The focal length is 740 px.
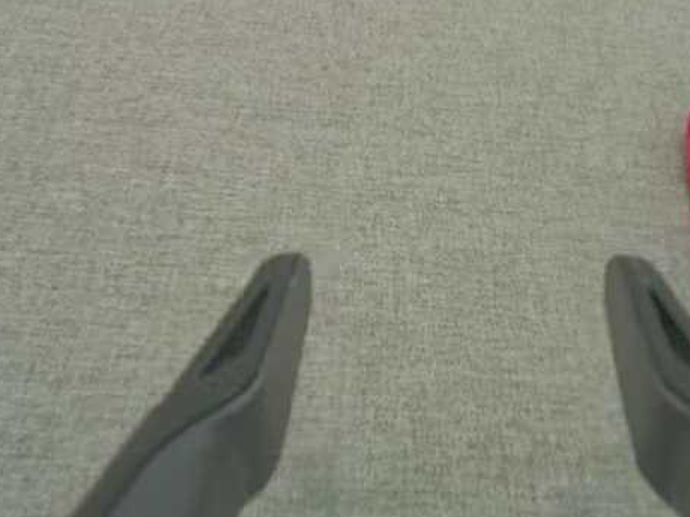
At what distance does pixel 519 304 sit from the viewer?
16.5 cm

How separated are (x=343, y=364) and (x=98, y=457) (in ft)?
0.161

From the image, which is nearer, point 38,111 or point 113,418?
point 113,418

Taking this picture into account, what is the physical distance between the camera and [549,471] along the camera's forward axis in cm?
14.2

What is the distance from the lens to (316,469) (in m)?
0.141

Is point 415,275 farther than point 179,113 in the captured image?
No

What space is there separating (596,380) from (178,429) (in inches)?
4.06

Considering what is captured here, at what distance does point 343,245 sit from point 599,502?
0.260ft

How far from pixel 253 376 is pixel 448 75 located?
156mm

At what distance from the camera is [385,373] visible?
0.154 m

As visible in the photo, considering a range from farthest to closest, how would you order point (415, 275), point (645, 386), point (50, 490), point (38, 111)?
1. point (38, 111)
2. point (415, 275)
3. point (50, 490)
4. point (645, 386)

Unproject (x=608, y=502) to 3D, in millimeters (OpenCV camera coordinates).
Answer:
(51, 48, 138)

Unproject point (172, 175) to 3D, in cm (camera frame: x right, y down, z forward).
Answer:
(-4.2, -2.1, 18.7)

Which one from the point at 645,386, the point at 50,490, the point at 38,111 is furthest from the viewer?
the point at 38,111

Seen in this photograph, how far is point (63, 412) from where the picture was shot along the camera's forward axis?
5.81 inches

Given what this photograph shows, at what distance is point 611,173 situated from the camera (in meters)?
0.193

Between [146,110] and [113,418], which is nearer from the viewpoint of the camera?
[113,418]

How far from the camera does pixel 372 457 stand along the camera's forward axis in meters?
0.143

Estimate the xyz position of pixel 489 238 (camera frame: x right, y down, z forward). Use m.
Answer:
(0.036, -0.005, 0.177)

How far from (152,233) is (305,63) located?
0.249ft

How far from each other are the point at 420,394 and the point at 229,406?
0.247 feet

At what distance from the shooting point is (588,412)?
149 millimetres

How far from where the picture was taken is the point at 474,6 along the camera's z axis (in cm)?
24.6
